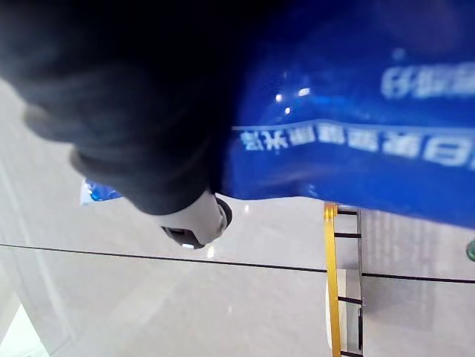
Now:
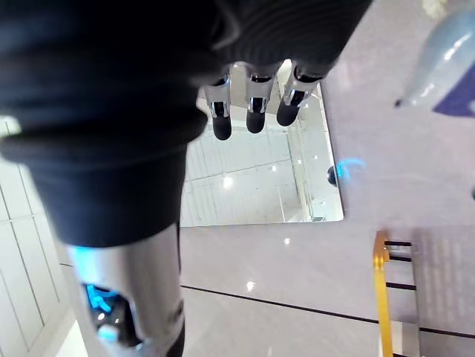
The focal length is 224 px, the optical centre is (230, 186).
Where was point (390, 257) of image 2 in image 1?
[338, 212]
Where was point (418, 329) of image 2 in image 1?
[360, 274]
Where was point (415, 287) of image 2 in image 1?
[359, 235]
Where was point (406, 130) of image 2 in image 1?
hidden
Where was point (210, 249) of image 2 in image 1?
hidden
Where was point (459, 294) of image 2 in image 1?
[395, 241]
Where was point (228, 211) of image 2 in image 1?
hidden
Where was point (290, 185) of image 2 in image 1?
hidden
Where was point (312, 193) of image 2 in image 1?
hidden
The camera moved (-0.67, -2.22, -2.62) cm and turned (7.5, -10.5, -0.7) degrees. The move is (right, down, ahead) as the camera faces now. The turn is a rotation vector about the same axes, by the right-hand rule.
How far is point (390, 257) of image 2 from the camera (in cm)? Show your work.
In image 1: (338, 212)
Lens distortion: small
With the camera's turn undone = (338, 212) rotated by (-7.5, 10.5, 0.7) degrees = (398, 249)
Shift in x = 398 - 390 = 8 px, too small to triangulate
Depth by eye: about 38.3 cm
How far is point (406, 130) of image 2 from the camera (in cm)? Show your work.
In image 1: hidden, so can't triangulate
Depth by eye: about 34.2 cm
